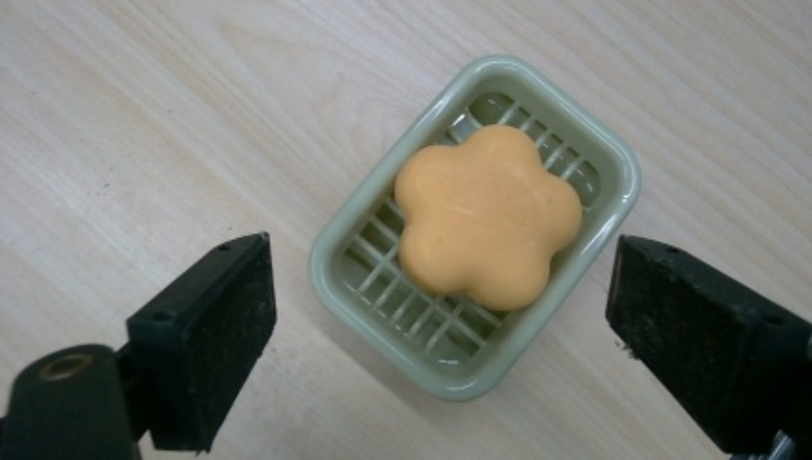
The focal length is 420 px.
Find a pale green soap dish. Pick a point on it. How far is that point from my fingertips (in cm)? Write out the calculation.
Where the fingertips would meet: pixel (438, 254), depth: about 11.2 cm
Pale green soap dish: pixel (454, 344), depth: about 16.2 cm
Forward = object depth - fingertip depth = 16.2 - 11.2 = 5.0 cm
Right of the fingertips: about 1.0 cm
Down from the fingertips: about 3.8 cm
Straight-line distance = sqrt(forward^2 + right^2 + down^2) = sqrt(5.0^2 + 1.0^2 + 3.8^2) = 6.4 cm
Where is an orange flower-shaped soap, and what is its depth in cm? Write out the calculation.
Location: (491, 211)
Opposite edges: (434, 293), (527, 136)
Apparent span = sqrt((527 - 434)^2 + (293 - 136)^2) = 182 px
True span: about 6.2 cm
Depth = focal length * true span / apparent span = 420 * 6.2 / 182 = 14.3 cm
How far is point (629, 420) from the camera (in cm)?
18.1
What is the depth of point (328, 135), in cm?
18.9
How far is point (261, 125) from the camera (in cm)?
18.8
